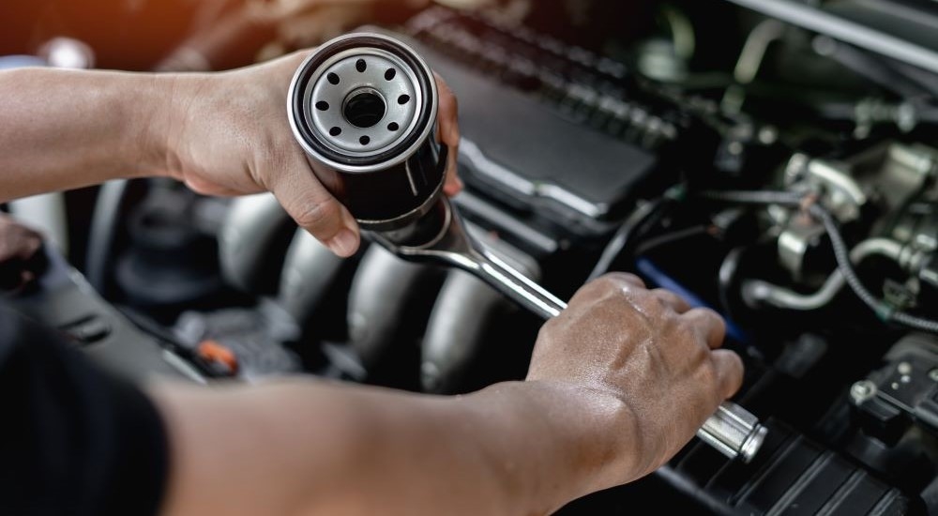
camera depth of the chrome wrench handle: 74.7 cm
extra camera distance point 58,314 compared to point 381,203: 18.3 cm
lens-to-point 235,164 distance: 75.7 cm
